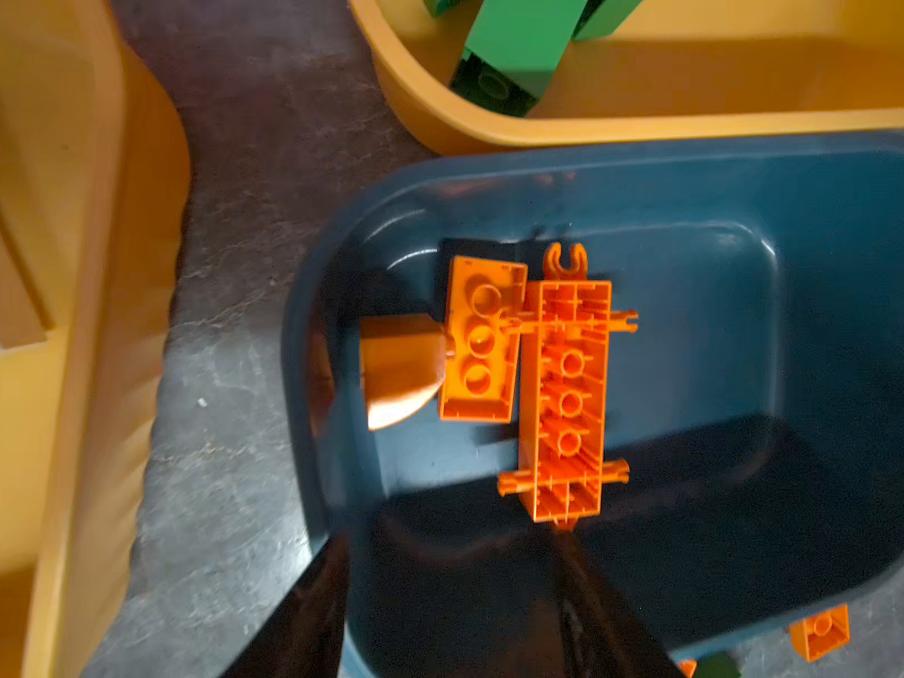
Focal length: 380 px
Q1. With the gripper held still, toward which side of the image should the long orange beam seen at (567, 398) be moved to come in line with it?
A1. Left.

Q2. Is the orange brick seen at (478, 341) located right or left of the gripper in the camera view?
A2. Right.

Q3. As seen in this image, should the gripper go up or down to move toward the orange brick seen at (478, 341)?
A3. Up.

